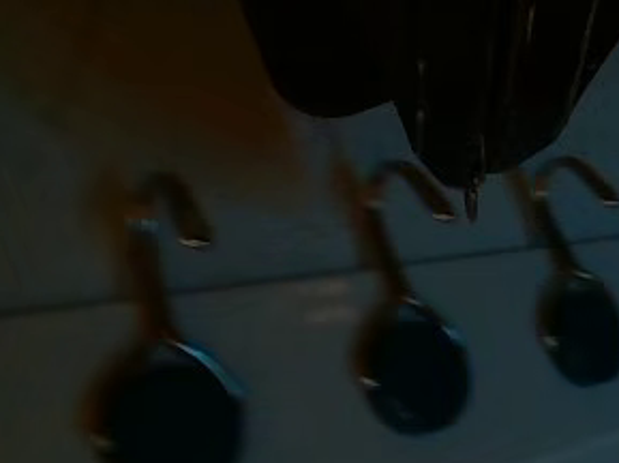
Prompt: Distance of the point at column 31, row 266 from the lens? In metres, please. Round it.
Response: ~0.11 metres

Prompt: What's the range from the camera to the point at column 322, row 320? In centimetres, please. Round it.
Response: ~13 centimetres

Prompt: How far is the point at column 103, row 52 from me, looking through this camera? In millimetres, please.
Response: ~126 millimetres

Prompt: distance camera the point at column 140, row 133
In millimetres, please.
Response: ~125 millimetres

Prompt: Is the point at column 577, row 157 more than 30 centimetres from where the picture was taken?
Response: no

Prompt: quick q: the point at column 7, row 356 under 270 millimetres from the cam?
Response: yes

